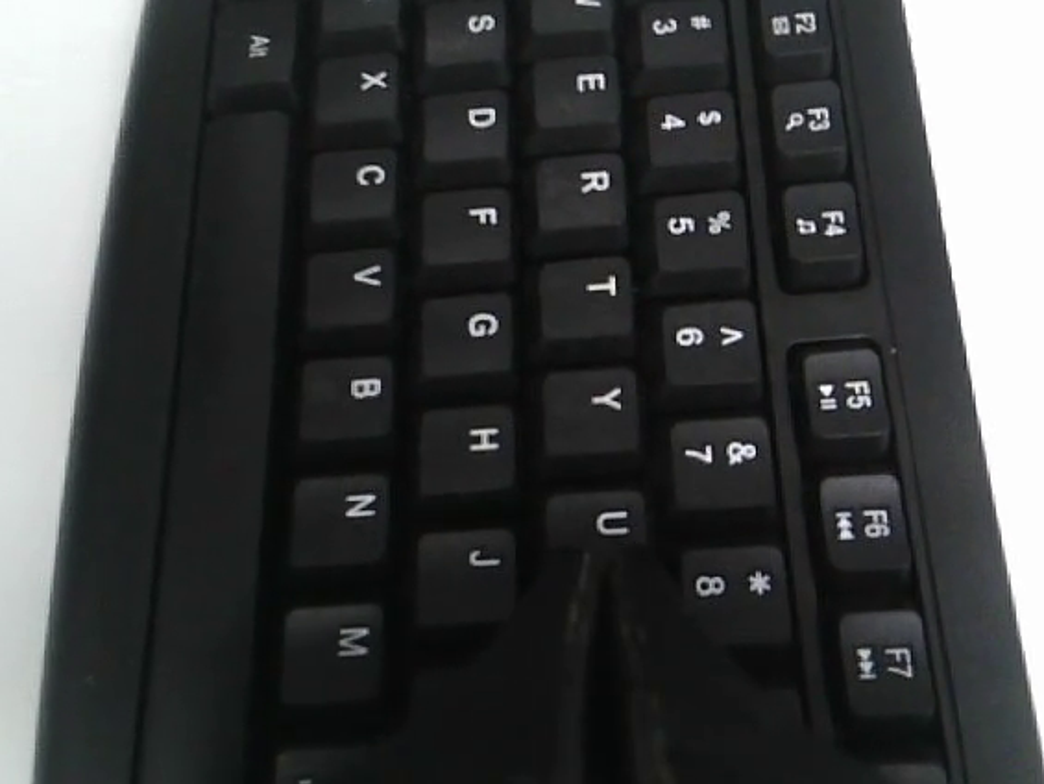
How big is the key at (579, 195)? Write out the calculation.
Actual size ~ 1.7 cm
Edges: (579, 158), (579, 254)
Apparent size = 254 - 158 = 96 px
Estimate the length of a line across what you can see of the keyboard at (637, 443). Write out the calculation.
Actual size ~ 14.1 cm
Edges: (74, 443), (978, 443)
Apparent size = 978 - 74 = 904 px
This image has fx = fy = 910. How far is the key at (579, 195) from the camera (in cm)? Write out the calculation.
Depth = focal length * actual size / apparent size = 910 * 1.7 / 96 = 16.1 cm
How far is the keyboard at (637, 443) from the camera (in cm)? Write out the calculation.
Depth = focal length * actual size / apparent size = 910 * 14.1 / 904 = 14.2 cm
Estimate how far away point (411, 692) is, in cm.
12.8
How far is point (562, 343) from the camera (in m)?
0.14
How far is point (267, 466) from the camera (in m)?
0.14
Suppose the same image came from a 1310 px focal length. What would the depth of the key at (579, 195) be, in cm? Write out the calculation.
Depth = focal length * actual size / apparent size = 1310 * 1.7 / 96 = 23.2 cm
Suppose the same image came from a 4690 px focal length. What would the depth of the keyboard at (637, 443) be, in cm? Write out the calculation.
Depth = focal length * actual size / apparent size = 4690 * 14.1 / 904 = 73.2 cm
